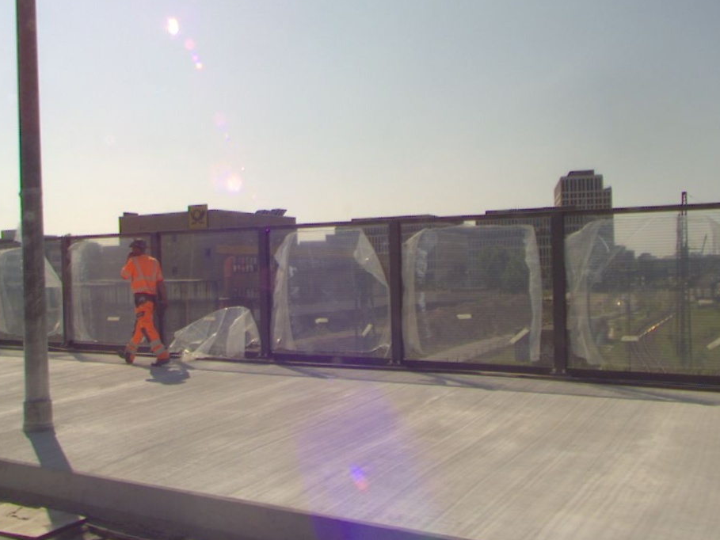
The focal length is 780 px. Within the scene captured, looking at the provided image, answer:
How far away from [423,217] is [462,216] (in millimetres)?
492

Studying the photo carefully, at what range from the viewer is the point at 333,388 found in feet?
27.8

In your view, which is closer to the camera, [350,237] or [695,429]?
[695,429]

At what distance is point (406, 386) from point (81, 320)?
21.5 ft

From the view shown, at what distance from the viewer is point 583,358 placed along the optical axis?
888 centimetres

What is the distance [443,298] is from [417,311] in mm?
395

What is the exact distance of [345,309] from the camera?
10.3 metres

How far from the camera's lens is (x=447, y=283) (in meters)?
9.59

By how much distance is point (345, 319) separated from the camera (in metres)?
10.4

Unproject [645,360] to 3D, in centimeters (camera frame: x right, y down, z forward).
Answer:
(304, 94, 868)

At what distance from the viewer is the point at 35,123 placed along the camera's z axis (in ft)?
21.5

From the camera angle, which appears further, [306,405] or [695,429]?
[306,405]

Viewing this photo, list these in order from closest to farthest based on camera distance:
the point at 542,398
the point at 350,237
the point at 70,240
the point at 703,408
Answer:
the point at 703,408
the point at 542,398
the point at 350,237
the point at 70,240

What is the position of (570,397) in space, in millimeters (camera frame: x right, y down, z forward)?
(2039, 1206, 7855)

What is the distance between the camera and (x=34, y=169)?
259 inches

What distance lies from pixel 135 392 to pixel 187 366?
1.83 m

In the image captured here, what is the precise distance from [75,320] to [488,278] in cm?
695

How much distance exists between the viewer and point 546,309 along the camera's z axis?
30.1ft

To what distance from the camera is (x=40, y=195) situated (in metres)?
6.57

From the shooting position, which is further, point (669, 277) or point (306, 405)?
point (669, 277)

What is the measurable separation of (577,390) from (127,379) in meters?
5.14

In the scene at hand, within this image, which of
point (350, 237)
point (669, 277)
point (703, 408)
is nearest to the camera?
point (703, 408)

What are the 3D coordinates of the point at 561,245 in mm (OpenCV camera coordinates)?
(2227, -260, 8972)
